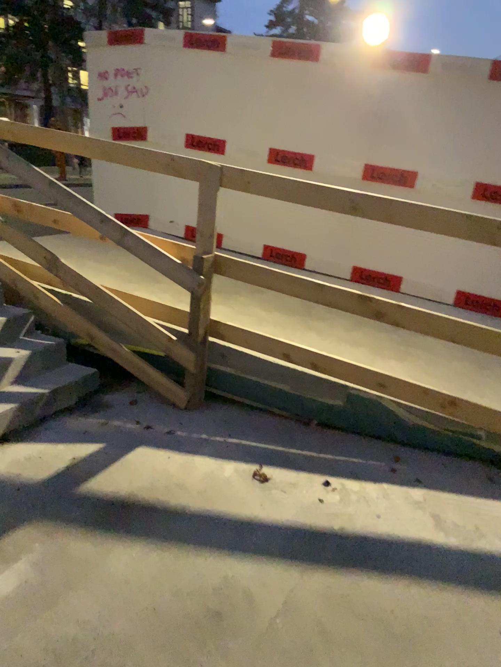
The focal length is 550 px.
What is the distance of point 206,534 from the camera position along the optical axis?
7.75 feet

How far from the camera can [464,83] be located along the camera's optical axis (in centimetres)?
470

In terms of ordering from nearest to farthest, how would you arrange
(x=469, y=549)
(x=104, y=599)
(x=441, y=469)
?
(x=104, y=599) < (x=469, y=549) < (x=441, y=469)

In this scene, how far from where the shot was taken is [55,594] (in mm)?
2025

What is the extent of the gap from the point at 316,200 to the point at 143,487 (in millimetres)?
1749

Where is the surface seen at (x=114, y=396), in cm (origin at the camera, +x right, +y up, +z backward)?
(-91, -47, -375)

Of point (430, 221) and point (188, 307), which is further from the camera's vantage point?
point (188, 307)

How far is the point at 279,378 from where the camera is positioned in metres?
3.38

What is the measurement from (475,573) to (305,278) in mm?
1698

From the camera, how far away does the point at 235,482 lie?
109 inches

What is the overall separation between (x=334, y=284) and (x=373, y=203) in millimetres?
498

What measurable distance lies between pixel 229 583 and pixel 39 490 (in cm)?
112

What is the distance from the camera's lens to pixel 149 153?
3.34m

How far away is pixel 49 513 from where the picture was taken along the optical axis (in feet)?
8.15

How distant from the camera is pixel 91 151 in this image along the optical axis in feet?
11.4

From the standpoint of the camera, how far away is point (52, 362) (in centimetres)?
376

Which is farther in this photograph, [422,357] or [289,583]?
[422,357]

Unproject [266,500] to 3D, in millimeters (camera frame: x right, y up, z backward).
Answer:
(79, -828, -2621)

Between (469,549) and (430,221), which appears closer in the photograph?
(469,549)

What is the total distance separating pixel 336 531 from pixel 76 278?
2394mm

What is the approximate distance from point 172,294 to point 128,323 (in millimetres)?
651

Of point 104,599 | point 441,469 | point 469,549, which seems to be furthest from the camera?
point 441,469

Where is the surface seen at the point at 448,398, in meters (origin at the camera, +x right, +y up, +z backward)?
(1.07, -0.39, -2.96)
